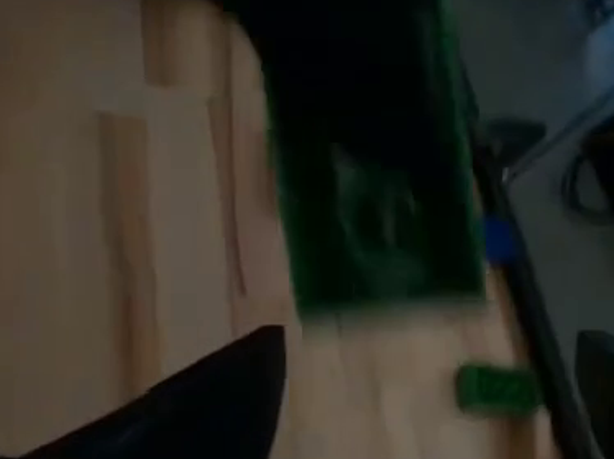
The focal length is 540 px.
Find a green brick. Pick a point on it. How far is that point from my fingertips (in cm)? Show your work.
Where the fingertips would meet: at (437, 348), depth ≈ 10.9 cm
Green brick: at (499, 392), depth ≈ 39.2 cm
Forward = object depth - fingertip depth = 39.2 - 10.9 = 28.3 cm
Right of the fingertips ≈ 7.3 cm
Down from the fingertips ≈ 8.1 cm
Total distance = √(forward² + right² + down²) = √(28.3² + 7.3² + 8.1²) = 30.3 cm
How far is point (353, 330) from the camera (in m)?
0.37
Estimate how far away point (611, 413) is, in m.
0.09
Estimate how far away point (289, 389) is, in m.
0.33
